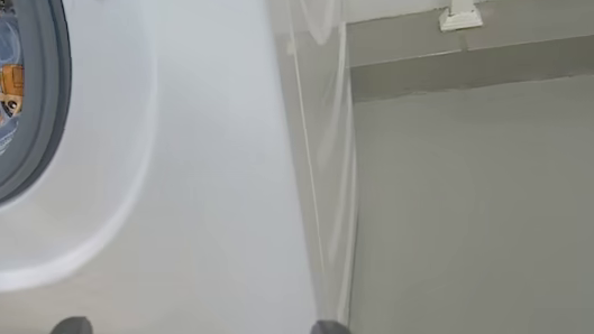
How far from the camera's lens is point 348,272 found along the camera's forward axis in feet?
1.945

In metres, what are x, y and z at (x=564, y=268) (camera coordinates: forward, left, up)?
(0.622, -0.275, -0.109)

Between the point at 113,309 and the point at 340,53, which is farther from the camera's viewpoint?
the point at 340,53

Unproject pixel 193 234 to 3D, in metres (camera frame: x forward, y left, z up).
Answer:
(0.358, 0.067, -0.045)

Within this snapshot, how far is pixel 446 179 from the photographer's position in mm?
794

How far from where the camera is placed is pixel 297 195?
0.337 m

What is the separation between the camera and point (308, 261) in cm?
35.9

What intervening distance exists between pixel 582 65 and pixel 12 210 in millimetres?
897

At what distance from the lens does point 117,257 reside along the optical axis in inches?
14.88

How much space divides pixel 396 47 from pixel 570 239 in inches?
18.42

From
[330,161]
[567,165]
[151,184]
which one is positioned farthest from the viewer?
[567,165]

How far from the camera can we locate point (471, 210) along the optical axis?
730mm

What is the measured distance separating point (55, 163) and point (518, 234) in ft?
1.743

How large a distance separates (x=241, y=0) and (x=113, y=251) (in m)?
0.199

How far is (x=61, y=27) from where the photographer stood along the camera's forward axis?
315 millimetres

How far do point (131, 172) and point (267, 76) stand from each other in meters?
0.116

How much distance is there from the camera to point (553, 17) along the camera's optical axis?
1023mm

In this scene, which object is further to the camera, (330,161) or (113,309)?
(330,161)

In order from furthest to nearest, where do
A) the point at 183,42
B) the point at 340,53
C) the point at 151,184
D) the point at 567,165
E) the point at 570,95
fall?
the point at 570,95 → the point at 567,165 → the point at 340,53 → the point at 151,184 → the point at 183,42

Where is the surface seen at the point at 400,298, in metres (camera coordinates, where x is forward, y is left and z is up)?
(0.611, -0.111, -0.144)

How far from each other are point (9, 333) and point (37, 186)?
16.5cm

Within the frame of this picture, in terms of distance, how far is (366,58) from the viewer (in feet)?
3.260
